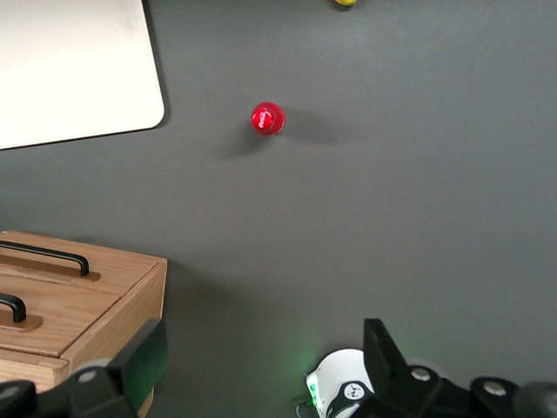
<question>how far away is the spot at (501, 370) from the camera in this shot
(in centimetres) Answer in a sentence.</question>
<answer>Looking through the camera, the spot at (501, 370) is about 76.5 cm away.</answer>
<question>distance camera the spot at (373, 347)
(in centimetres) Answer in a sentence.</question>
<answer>From where the picture was taken, the spot at (373, 347) is about 12.0 cm away.</answer>
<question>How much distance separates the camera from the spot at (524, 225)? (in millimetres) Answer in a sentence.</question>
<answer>The range from the camera to the spot at (524, 225) is 680 mm.</answer>
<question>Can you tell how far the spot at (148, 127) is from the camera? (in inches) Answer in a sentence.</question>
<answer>Looking through the camera, the spot at (148, 127) is about 25.1 in away.</answer>
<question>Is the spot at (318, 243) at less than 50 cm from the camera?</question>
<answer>no</answer>
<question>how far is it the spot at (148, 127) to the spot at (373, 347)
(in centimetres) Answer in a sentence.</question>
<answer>distance from the spot at (148, 127) to the spot at (373, 347) is roughly 62.6 cm</answer>
